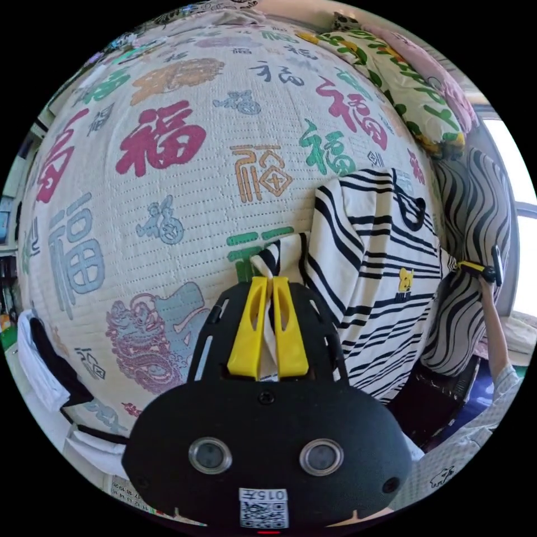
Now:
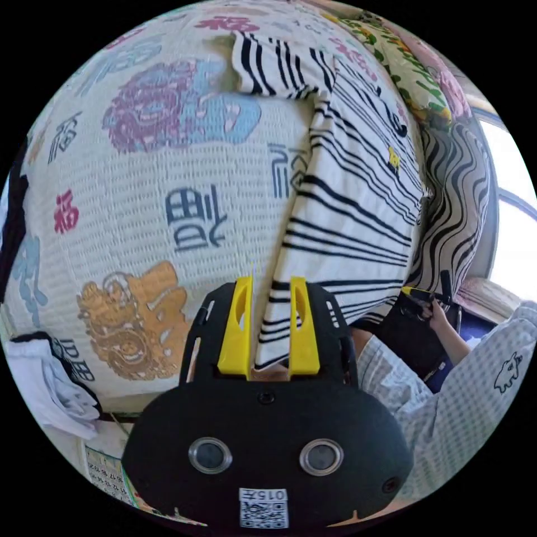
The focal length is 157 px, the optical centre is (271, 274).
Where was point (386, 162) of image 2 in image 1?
[391, 299]
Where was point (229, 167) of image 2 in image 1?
hidden
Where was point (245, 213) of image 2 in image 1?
hidden
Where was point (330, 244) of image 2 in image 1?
hidden
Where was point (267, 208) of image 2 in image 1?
hidden
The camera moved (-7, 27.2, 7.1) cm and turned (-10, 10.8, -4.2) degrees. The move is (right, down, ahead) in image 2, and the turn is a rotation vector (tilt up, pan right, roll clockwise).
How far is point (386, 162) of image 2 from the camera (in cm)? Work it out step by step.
Match in image 1: (391, 299)
Lens distortion: too large to triangulate
Depth ≈ 24.6 cm
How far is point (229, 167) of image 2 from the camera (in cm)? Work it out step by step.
Match in image 1: hidden, so can't triangulate
Depth ≈ 14.0 cm
